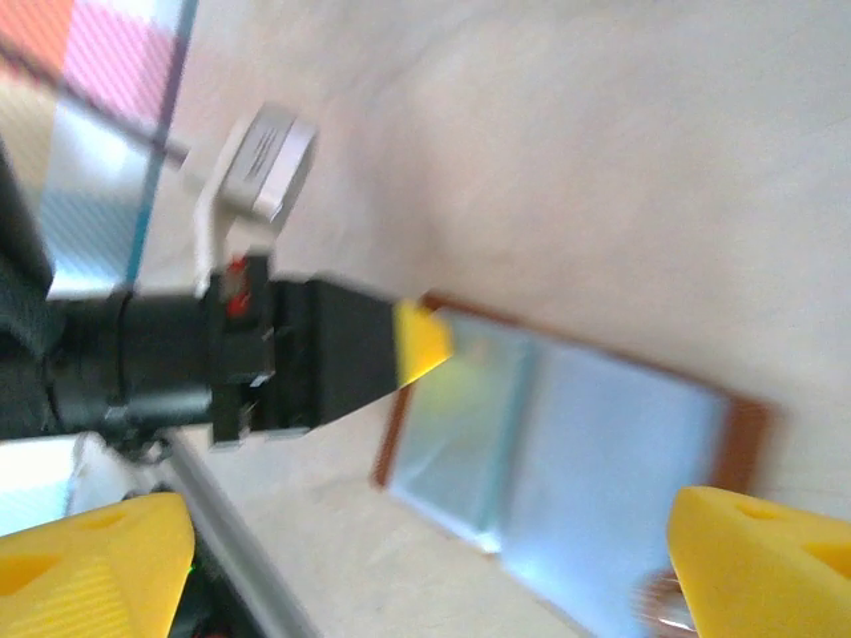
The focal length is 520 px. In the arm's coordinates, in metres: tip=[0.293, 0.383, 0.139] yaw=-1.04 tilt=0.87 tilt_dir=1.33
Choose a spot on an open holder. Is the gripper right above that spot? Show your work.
Open holder: pixel (585, 452)
Where the gripper would land: (637, 449)
Gap right in the image ≈ -0.019 m
Gap up in the image ≈ -0.003 m
Image right, in the arm's axes = (cos(yaw), sin(yaw)) = (cos(-1.04), sin(-1.04)) = (0.506, -0.862)
Image up, in the arm's axes = (-sin(yaw), cos(yaw)) = (0.862, 0.506)
Move = gap right × image right + gap up × image up = -0.019 × (0.506, -0.862) + (-0.003) × (0.862, 0.506) = (-0.012, 0.015) m
New position = tip + move = (0.293, 0.383) + (-0.012, 0.015) = (0.281, 0.398) m
Distance to move = √((-0.012)² + 0.015²) = 0.019 m
Lined up (within 0.02 m)? 0.019 < 0.02, so yes
